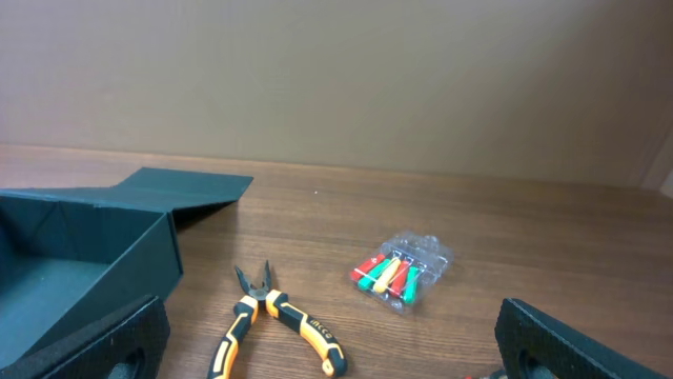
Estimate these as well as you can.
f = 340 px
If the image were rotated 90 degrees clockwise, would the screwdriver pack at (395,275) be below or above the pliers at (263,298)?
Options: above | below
below
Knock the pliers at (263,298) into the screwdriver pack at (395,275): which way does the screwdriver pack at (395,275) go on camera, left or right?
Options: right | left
right
